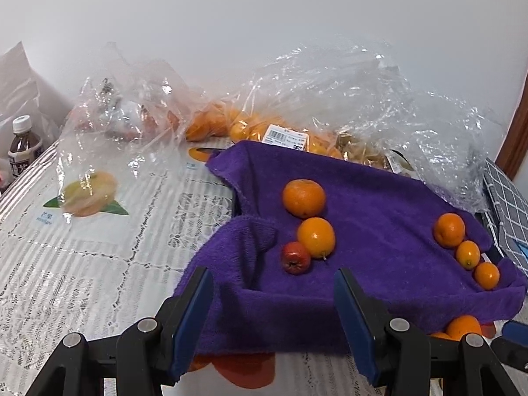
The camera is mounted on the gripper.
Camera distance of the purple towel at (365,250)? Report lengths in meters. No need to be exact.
0.24
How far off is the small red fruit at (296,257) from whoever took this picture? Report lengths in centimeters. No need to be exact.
19
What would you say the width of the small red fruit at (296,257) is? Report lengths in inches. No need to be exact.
1
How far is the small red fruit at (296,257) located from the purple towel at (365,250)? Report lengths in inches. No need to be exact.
3
